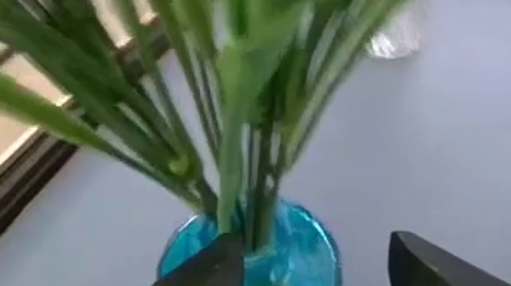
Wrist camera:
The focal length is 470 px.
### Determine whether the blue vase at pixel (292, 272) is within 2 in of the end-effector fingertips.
yes

